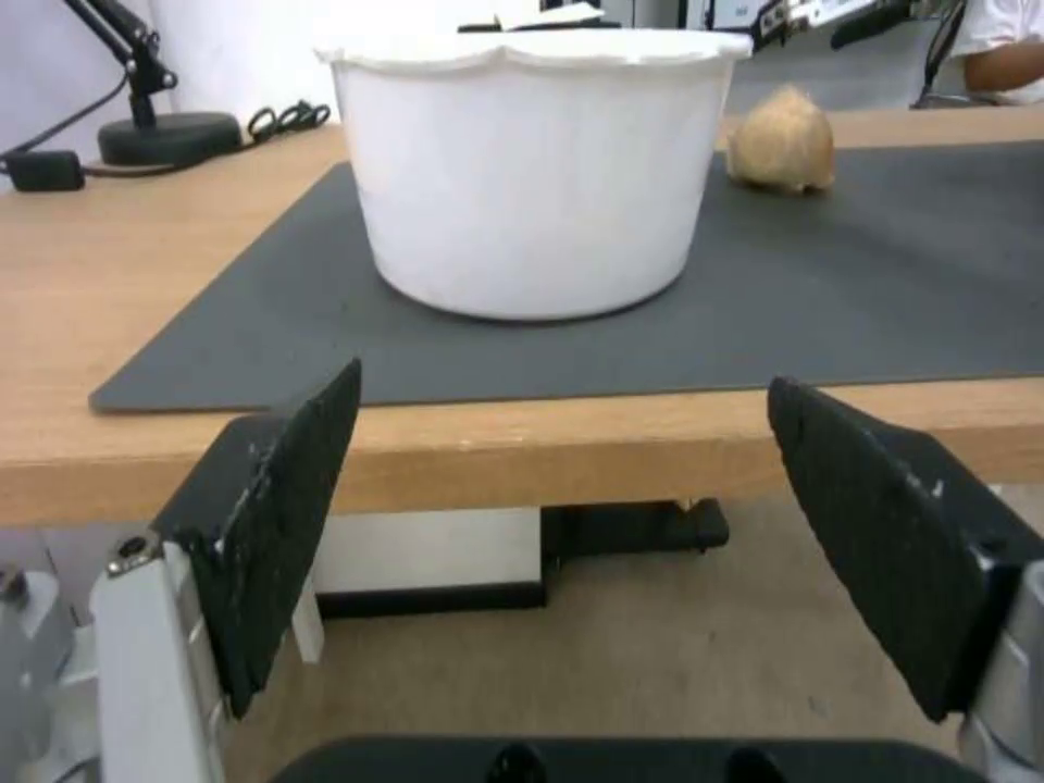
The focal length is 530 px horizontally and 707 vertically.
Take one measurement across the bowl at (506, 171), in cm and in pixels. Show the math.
Physical span ≈ 17.3 cm
Edges: (351, 166), (706, 179)
Span in pixels = √((706 - 351)² + (179 - 166)²) = 355 px
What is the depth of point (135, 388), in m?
0.216
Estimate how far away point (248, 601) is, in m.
0.081
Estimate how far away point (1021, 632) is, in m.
0.070
